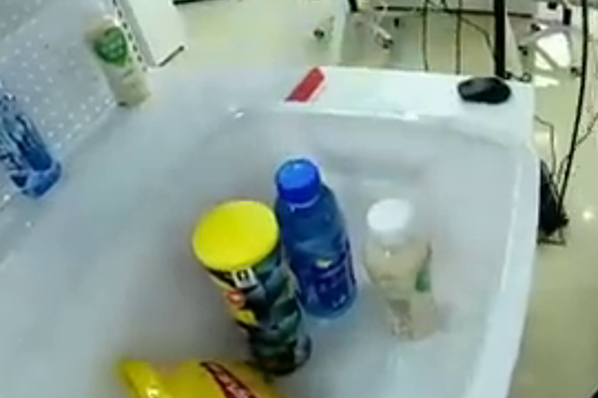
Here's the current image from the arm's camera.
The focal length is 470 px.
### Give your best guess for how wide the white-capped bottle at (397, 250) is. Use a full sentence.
Edge to edge, the white-capped bottle at (397, 250) spans 2.3 inches.

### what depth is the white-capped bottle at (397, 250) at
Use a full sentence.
The white-capped bottle at (397, 250) lies at roughly 15.4 inches from the camera.

